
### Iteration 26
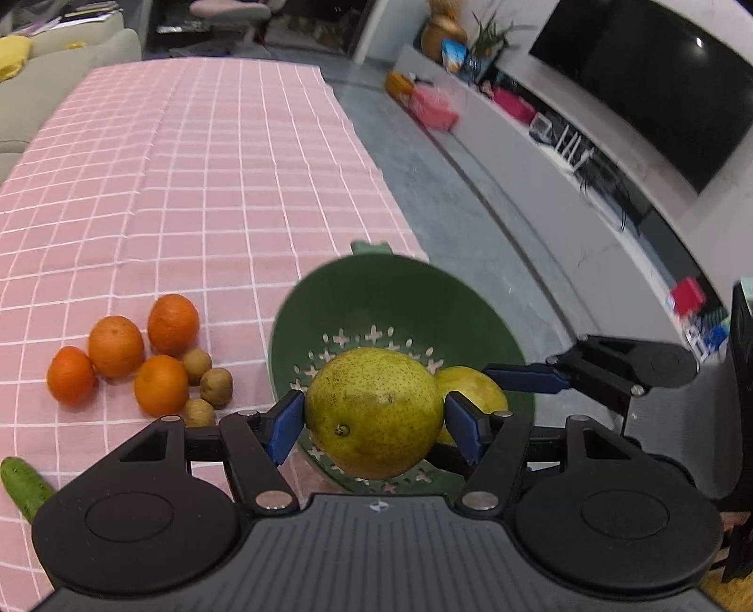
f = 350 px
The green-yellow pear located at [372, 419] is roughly 5.5 centimetres across.

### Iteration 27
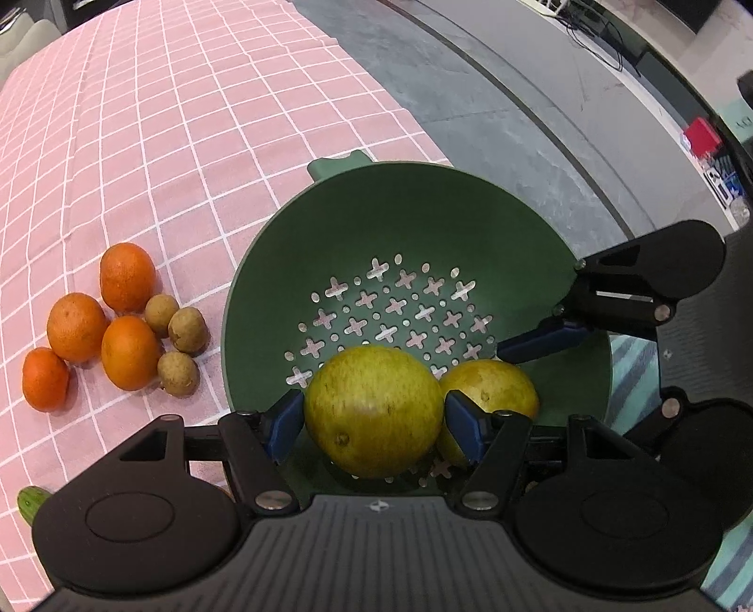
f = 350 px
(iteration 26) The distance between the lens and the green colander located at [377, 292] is 28.9 centimetres.
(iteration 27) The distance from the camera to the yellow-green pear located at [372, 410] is 13.1 centimetres.
